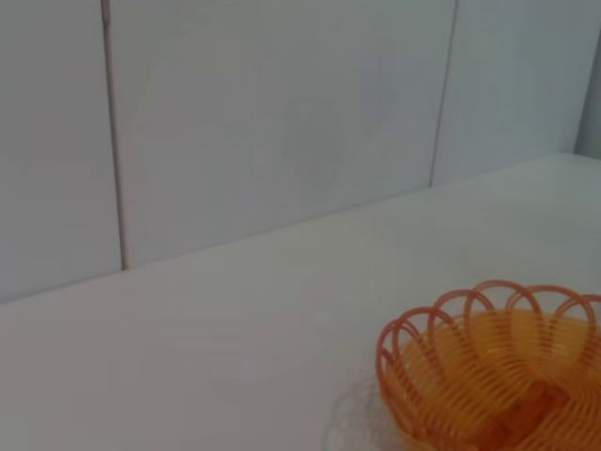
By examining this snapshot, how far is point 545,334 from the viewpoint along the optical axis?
0.34m

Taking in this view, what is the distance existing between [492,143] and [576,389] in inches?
18.81

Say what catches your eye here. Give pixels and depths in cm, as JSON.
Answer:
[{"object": "pale panelled wall", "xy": [283, 113], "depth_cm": 49.3}, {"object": "table", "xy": [189, 357], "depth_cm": 34.7}, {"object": "basket", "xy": [493, 371], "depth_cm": 32.4}]

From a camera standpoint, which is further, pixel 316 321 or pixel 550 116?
pixel 550 116

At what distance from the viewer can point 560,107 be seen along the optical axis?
0.83m

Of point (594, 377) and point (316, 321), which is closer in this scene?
point (594, 377)

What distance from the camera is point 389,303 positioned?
0.42m

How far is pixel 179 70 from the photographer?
41.7 cm

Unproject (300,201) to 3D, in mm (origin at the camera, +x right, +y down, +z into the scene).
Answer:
(6, -25, 543)

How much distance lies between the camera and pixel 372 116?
22.51 inches

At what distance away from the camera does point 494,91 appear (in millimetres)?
703

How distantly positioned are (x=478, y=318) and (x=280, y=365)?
121 mm

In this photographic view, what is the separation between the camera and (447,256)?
0.50 metres

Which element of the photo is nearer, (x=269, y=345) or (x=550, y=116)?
(x=269, y=345)

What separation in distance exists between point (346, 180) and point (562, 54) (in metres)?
0.42

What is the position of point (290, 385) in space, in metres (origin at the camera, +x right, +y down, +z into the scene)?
(-0.002, 0.090, 0.327)

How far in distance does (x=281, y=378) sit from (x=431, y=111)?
402 mm

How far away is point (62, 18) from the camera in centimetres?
35.5
